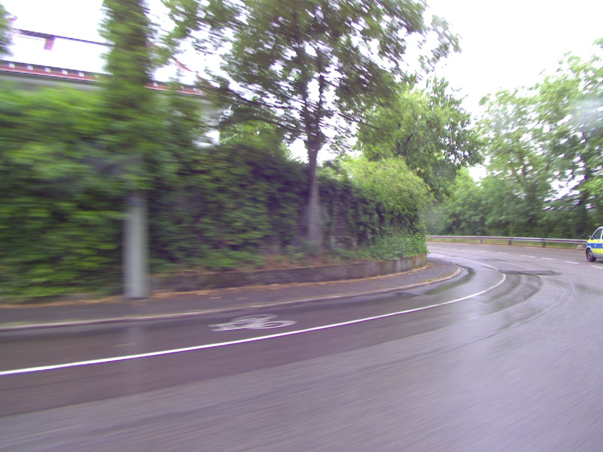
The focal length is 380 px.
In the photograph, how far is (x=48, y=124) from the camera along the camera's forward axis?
7.28 meters

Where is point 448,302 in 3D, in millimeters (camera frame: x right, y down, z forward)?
(3405, 1696, 8670)

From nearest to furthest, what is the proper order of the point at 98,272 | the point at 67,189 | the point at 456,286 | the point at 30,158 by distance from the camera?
the point at 30,158
the point at 67,189
the point at 98,272
the point at 456,286

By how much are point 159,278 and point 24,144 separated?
3421mm

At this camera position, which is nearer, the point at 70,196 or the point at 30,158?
the point at 30,158

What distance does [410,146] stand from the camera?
856 inches

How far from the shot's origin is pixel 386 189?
52.7 ft

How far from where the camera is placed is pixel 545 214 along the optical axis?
112 feet

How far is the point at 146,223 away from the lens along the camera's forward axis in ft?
28.0

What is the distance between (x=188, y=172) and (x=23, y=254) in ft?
11.6

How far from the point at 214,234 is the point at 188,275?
4.63 ft

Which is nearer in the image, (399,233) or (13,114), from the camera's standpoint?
(13,114)

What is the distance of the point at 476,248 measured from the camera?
1234 inches

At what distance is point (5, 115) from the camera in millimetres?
6765

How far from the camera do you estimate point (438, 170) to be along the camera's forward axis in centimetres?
2238

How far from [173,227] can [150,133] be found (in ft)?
7.35

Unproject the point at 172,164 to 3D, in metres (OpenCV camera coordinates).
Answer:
(-2.95, -1.34, 8.85)

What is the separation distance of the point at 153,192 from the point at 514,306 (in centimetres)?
815

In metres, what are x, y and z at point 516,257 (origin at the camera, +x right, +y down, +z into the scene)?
(13.01, 1.85, 22.47)

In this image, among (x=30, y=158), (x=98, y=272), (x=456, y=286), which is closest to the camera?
(x=30, y=158)

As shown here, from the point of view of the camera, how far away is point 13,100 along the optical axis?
22.5 ft

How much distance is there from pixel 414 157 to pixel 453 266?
5.40 m
